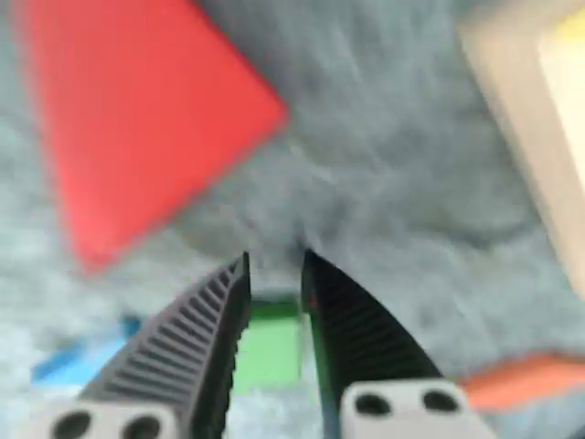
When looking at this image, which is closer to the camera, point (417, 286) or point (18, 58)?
point (18, 58)

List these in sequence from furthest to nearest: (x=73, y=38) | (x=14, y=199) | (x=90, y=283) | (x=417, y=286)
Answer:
(x=417, y=286)
(x=90, y=283)
(x=14, y=199)
(x=73, y=38)

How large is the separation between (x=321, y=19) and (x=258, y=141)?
0.091 feet

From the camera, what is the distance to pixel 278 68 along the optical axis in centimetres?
8.1

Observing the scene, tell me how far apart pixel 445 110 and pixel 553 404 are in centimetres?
20.8

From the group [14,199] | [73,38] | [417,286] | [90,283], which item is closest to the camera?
[73,38]

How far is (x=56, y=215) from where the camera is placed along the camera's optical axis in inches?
3.95

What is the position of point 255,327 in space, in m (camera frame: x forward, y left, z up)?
(0.131, 0.009, -0.036)

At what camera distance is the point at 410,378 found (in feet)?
0.26

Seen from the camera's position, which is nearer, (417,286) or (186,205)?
(186,205)

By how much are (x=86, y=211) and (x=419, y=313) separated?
114mm

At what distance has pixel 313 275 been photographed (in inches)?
4.39

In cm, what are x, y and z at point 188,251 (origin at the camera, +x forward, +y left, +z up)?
(11.3, 2.6, -1.0)

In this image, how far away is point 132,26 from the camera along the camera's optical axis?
0.239 feet

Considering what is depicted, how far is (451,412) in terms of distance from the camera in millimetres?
71

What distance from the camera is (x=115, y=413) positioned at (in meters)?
0.07

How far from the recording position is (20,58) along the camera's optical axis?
74 millimetres

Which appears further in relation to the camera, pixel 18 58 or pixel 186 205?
pixel 186 205

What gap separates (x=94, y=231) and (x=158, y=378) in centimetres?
4.2

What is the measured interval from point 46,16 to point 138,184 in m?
0.04

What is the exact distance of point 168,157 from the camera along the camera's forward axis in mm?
92

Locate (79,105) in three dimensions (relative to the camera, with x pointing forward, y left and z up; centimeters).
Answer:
(8.1, 4.0, 2.1)
